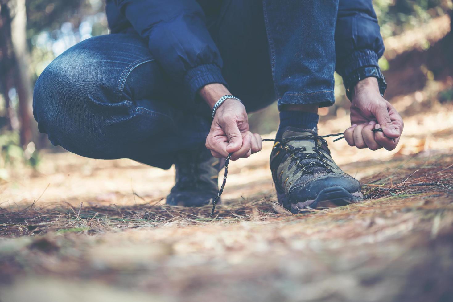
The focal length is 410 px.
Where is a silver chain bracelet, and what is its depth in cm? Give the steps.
Position in the image: (222, 101)
Edges: (212, 109), (233, 96)
Span in pixels = √((233 - 212)² + (109 - 96)²) = 25 px
Actual span ≈ 4.7 cm
Depth = focal length × actual span / span in pixels = 410 × 4.7 / 25 = 77.1 cm
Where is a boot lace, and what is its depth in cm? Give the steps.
Position in the image: (293, 155)
Edges: (213, 202), (380, 128)
Span in pixels = √((380 - 213)² + (202 - 128)²) = 183 px
Actual span ≈ 35.0 cm
Depth = focal length × actual span / span in pixels = 410 × 35.0 / 183 = 78.4 cm
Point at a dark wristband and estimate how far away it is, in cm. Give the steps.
Position in the image: (363, 75)
Edges: (343, 82), (383, 76)
Span in pixels = √((383 - 343)² + (82 - 76)²) = 40 px
Actual span ≈ 8.2 cm
Depth = focal length × actual span / span in pixels = 410 × 8.2 / 40 = 84.0 cm
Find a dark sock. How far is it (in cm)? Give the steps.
Position in the image: (297, 121)
Edges: (280, 121), (319, 120)
Span in pixels = √((319 - 280)² + (121 - 120)²) = 39 px
Actual span ≈ 7.9 cm
Depth = focal length × actual span / span in pixels = 410 × 7.9 / 39 = 83.1 cm
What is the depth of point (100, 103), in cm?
81.5
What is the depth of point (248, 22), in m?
0.94
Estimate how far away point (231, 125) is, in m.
0.71
